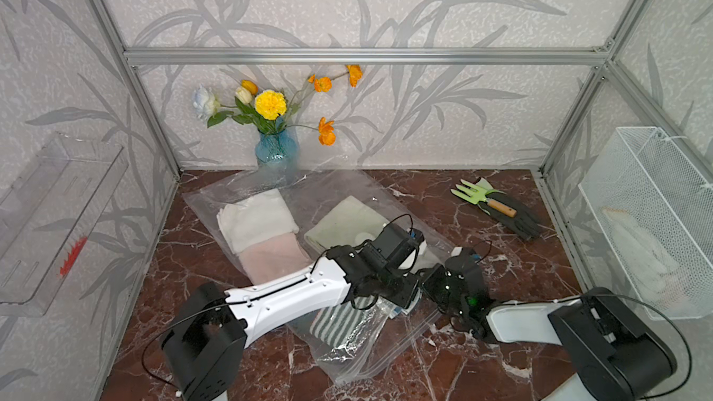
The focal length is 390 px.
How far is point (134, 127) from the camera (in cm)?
105.5
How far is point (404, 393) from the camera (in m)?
0.82
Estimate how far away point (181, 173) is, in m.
1.24
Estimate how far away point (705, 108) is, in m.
0.73
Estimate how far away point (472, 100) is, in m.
1.09
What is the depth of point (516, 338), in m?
0.63
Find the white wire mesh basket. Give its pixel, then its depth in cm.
(696, 260), 60.9 cm
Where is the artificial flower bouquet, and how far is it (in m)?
(268, 110), 0.923 m
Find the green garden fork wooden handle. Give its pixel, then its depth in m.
(494, 204), 1.122 m
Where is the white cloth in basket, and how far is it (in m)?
(660, 279), 0.739 m
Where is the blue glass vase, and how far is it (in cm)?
(274, 152), 112.8 cm
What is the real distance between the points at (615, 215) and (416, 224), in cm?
44.8
